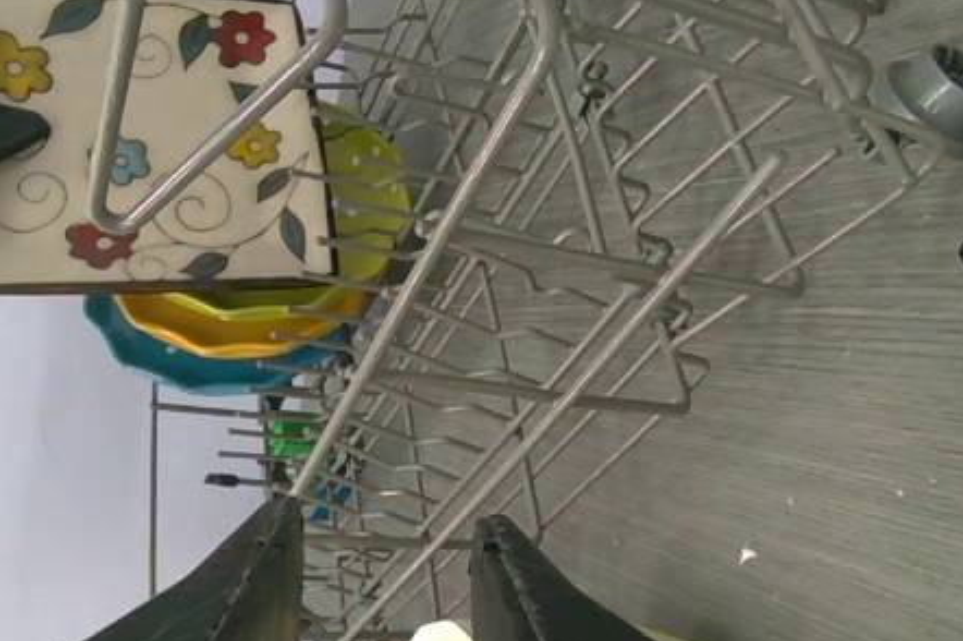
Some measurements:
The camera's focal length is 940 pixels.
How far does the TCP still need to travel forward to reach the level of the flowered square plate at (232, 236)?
33.2 cm
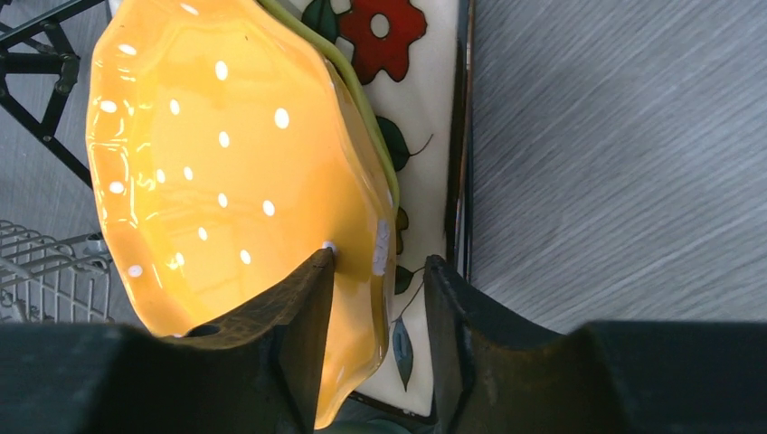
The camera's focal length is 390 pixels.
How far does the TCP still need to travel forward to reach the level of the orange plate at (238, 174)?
4.6 cm
